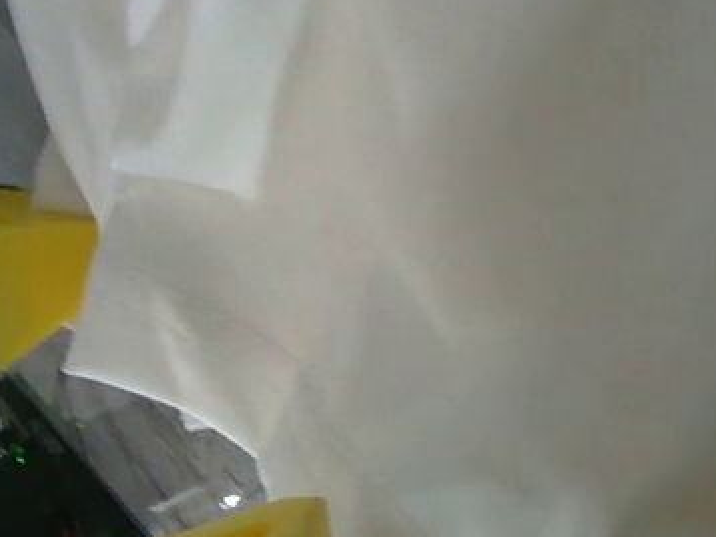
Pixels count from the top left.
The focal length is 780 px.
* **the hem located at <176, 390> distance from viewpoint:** 15.0cm.
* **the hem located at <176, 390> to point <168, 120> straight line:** 4.9cm.
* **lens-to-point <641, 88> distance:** 7.2cm.
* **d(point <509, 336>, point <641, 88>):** 3.5cm.
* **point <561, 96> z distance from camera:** 7.8cm.
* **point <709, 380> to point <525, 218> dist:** 2.7cm.
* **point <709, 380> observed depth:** 7.4cm.
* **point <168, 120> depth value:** 13.4cm.
